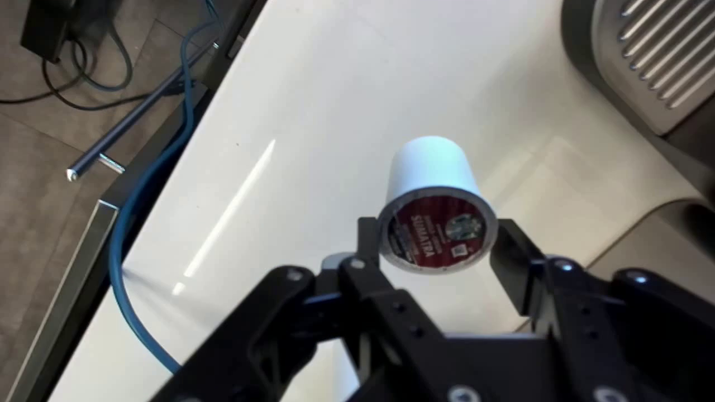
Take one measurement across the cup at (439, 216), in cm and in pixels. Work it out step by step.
Physical size: about 5.9 cm
Opposite edges: (425, 273), (458, 146)
Apparent size = sqrt((458 - 425)^2 + (273 - 146)^2) = 131 px
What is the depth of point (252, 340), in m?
0.091
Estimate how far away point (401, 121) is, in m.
0.298
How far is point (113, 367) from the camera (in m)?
0.414
